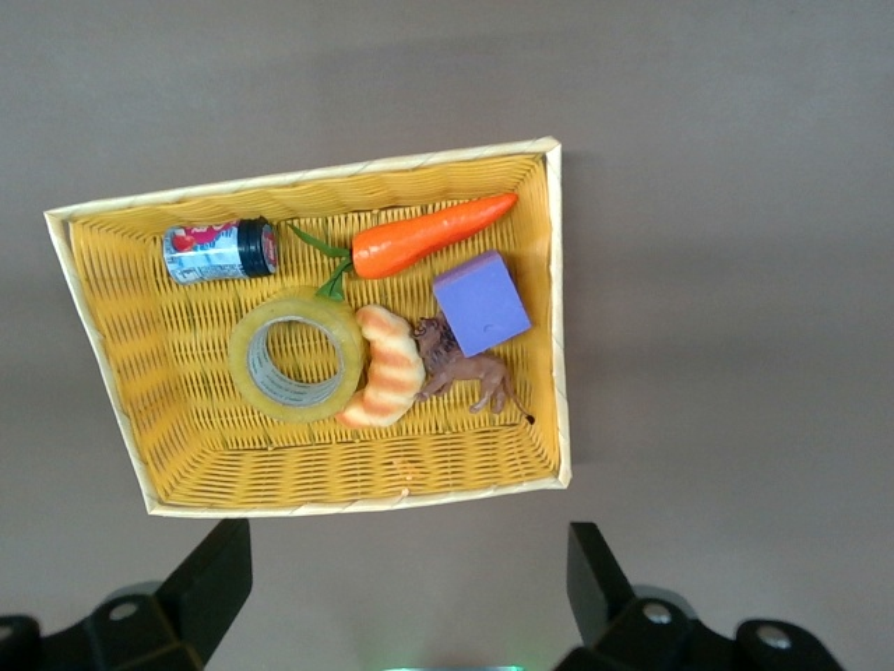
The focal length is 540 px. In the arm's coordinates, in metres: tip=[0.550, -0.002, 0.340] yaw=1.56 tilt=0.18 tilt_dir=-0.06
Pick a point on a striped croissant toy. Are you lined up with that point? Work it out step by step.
Striped croissant toy: pixel (396, 376)
Where the gripper would land: (436, 308)
Error right in the picture ≈ -0.036 m
Error up in the picture ≈ -0.064 m
Picture right, in the arm's axes = (cos(yaw), sin(yaw)) = (cos(1.56), sin(1.56)) = (0.011, 1.000)
Picture up, in the arm's axes = (-sin(yaw), cos(yaw)) = (-1.000, 0.011)
Move = error right × picture right + error up × picture up = -0.036 × (0.011, 1.000) + (-0.064) × (-1.000, 0.011) = (0.064, -0.037) m
Target = tip + move = (0.550, -0.002) + (0.064, -0.037) = (0.614, -0.039) m
Length of the move = √(0.064² + (-0.037)²) = 0.074 m
Lined up (within 0.02 m)? 0.074 ≥ 0.02, so no
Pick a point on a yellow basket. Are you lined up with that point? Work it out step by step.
Yellow basket: pixel (210, 457)
Where the gripper would land: (436, 308)
Error right in the picture ≈ -0.227 m
Error up in the picture ≈ -0.161 m
Picture right, in the arm's axes = (cos(yaw), sin(yaw)) = (cos(1.56), sin(1.56)) = (0.011, 1.000)
Picture up, in the arm's axes = (-sin(yaw), cos(yaw)) = (-1.000, 0.011)
Move = error right × picture right + error up × picture up = -0.227 × (0.011, 1.000) + (-0.161) × (-1.000, 0.011) = (0.159, -0.229) m
Target = tip + move = (0.550, -0.002) + (0.159, -0.229) = (0.709, -0.231) m
Length of the move = √(0.159² + (-0.229)²) = 0.279 m
Lined up (within 0.02 m)? 0.279 ≥ 0.02, so no
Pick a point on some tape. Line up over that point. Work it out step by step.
Tape: pixel (281, 397)
Where the gripper would land: (436, 308)
Error right in the picture ≈ -0.137 m
Error up in the picture ≈ -0.081 m
Picture right, in the arm's axes = (cos(yaw), sin(yaw)) = (cos(1.56), sin(1.56)) = (0.011, 1.000)
Picture up, in the arm's axes = (-sin(yaw), cos(yaw)) = (-1.000, 0.011)
Move = error right × picture right + error up × picture up = -0.137 × (0.011, 1.000) + (-0.081) × (-1.000, 0.011) = (0.079, -0.138) m
Target = tip + move = (0.550, -0.002) + (0.079, -0.138) = (0.629, -0.140) m
Length of the move = √(0.079² + (-0.138)²) = 0.159 m
Lined up already (within 0.02 m)? 0.159 ≥ 0.02, so no
